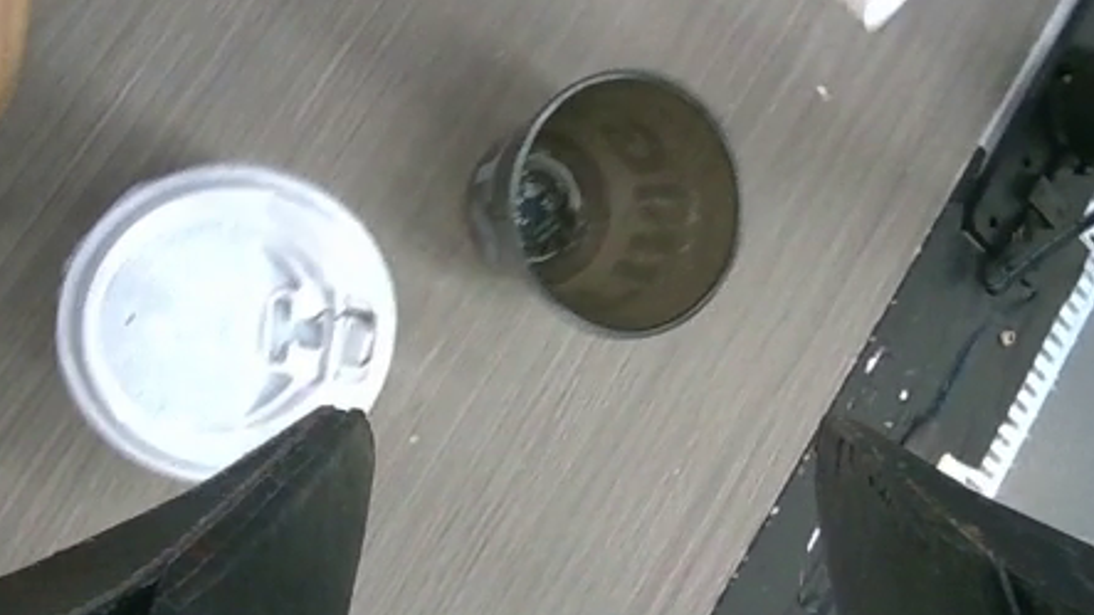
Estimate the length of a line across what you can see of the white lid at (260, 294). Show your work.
Real size ≈ 8.7 cm
Edges: (66, 376), (376, 246)
Apparent size = sqrt((376 - 66)^2 + (376 - 246)^2) = 336 px
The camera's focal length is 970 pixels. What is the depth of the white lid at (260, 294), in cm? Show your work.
Distance from the camera = focal length * real size / apparent size = 970 * 8.7 / 336 = 25.1 cm
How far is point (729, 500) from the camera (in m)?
0.462
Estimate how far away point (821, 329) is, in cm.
47.9
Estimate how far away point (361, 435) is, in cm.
14.7
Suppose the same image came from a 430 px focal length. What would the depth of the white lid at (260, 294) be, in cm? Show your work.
Distance from the camera = focal length * real size / apparent size = 430 * 8.7 / 336 = 11.1 cm
